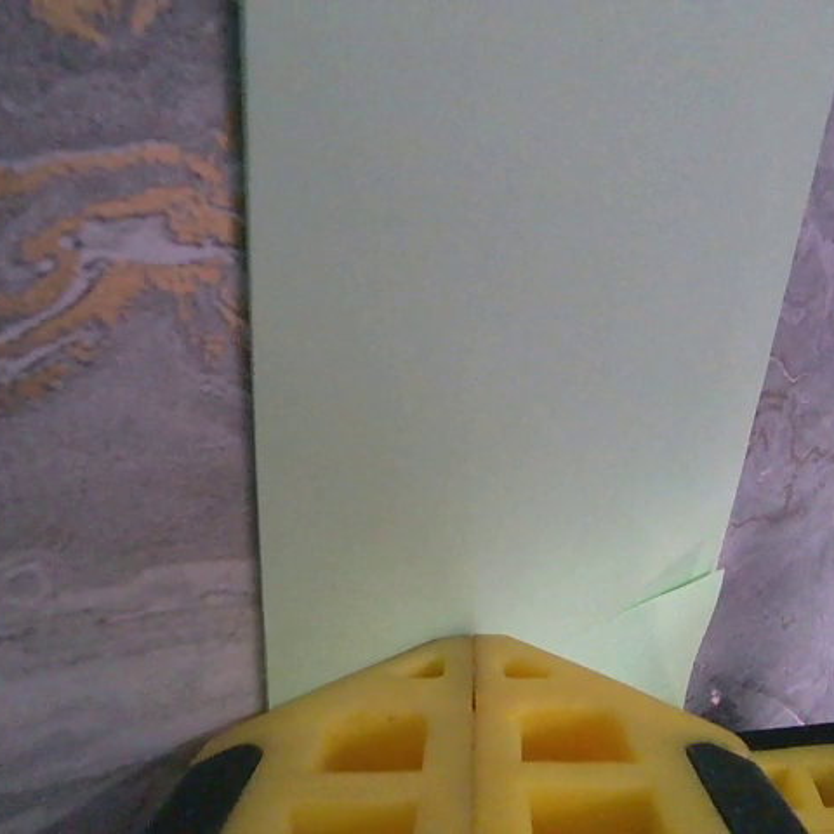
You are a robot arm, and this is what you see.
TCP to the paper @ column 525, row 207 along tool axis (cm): 1
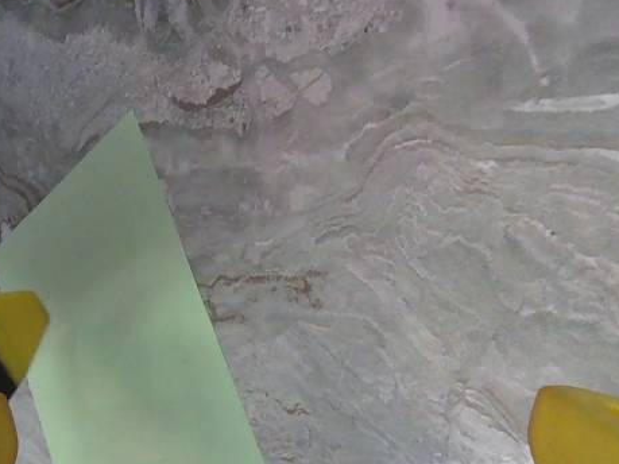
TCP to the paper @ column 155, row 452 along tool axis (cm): 12
